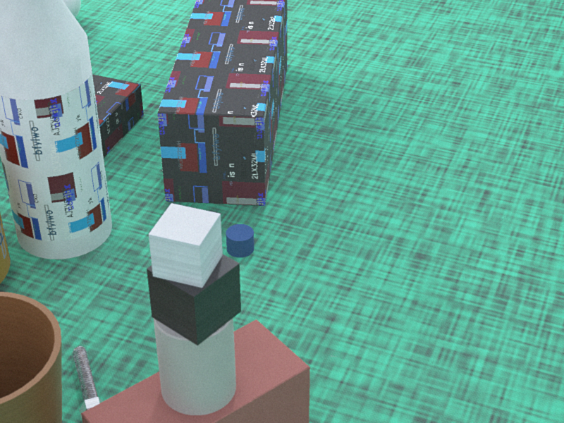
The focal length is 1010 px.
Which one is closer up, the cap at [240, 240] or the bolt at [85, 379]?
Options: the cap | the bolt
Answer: the bolt
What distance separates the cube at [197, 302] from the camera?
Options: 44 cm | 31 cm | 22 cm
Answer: 44 cm
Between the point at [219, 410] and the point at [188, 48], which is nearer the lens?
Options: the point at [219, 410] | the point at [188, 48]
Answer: the point at [219, 410]
